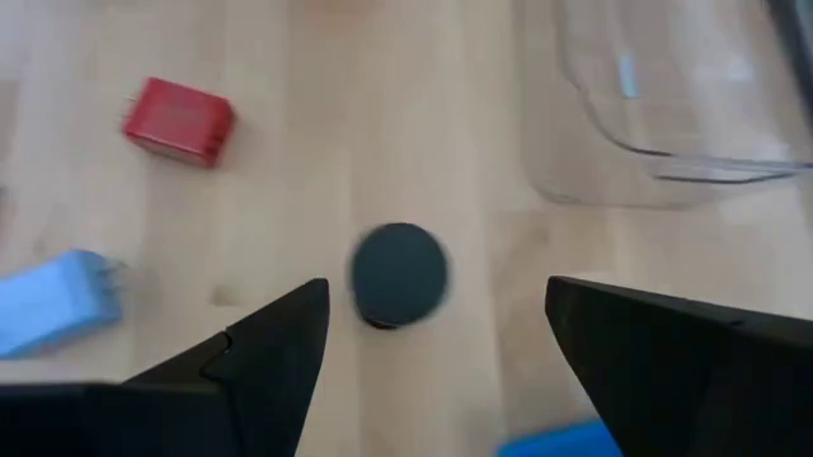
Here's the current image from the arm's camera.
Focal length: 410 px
The black-capped hourglass cylinder at x=399, y=274, relative to the gripper: left side or right side?
Options: left | right
left
How far in front of the end effector tip, along its axis, is the black-capped hourglass cylinder at x=399, y=274?
Options: 70 mm | 40 mm | 121 mm
70 mm
